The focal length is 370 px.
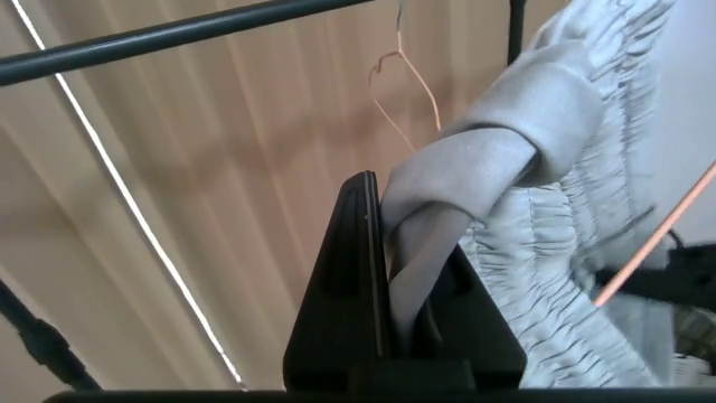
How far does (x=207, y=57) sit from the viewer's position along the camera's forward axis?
0.62 meters

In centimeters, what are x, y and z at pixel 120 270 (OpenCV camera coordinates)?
(-45.8, 13.4, 70.3)

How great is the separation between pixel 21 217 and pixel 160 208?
21.0cm

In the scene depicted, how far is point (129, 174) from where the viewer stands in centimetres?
63.1

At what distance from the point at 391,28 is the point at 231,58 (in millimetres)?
322

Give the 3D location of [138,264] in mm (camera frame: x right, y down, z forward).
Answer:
(-424, 123, 705)

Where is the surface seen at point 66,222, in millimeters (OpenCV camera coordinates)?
(-507, 37, 632)

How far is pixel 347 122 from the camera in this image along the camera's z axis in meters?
0.79

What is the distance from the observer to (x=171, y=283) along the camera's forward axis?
75.2cm

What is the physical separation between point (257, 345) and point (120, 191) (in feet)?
1.72

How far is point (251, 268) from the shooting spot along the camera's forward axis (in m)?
0.83

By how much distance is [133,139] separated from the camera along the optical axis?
61.6cm

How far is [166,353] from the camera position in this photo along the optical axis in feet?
2.77

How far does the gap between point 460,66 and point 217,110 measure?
0.54 metres

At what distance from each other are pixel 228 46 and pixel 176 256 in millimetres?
420

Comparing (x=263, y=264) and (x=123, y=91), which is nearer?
(x=123, y=91)

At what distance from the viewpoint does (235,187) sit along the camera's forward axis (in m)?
0.73

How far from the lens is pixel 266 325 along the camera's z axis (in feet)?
3.04

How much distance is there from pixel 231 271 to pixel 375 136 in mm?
444

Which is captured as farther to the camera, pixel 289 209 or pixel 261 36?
pixel 289 209
